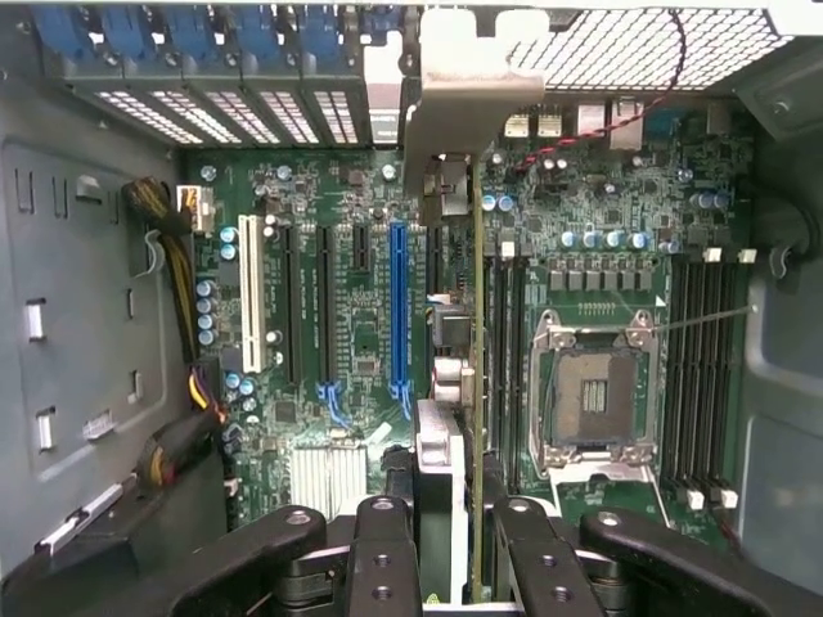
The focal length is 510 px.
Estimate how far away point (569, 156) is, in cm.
28.4
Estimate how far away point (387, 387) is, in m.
0.294
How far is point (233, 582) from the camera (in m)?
0.085
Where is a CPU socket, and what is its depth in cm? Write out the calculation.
Pixel: (598, 399)
Endpoints: (529, 393), (656, 393)
Apparent size = 656 − 529 = 127 px
Actual size ≈ 7.7 cm
Distance from the camera = focal length × actual size / apparent size = 510 × 7.7 / 127 = 30.9 cm
